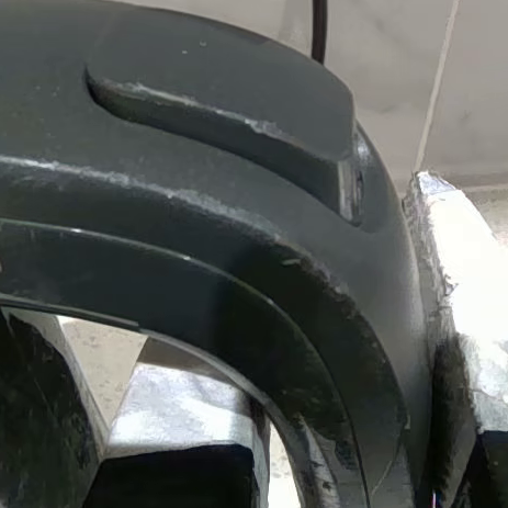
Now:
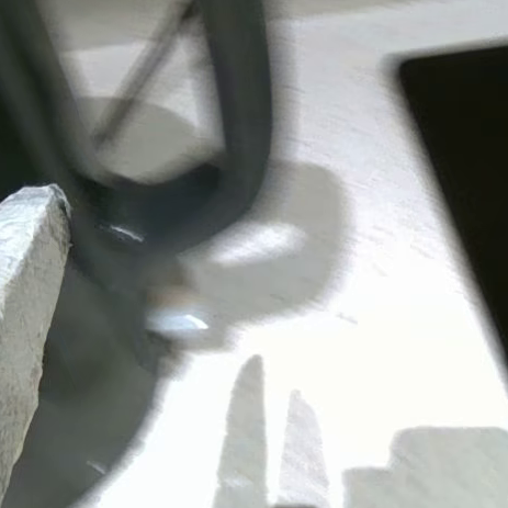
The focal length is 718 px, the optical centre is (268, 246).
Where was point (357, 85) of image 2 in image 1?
hidden
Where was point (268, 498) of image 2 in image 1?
out of view
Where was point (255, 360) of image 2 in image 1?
out of view
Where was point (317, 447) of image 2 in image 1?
out of view
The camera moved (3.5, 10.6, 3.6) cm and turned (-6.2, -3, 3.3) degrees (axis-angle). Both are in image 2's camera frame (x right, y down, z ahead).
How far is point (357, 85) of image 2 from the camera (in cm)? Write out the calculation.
Match in image 1: hidden, so can't triangulate
Estimated depth: about 38.5 cm
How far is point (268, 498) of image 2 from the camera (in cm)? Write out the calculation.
Match in image 1: out of view, so can't triangulate
Estimated depth: about 25.2 cm
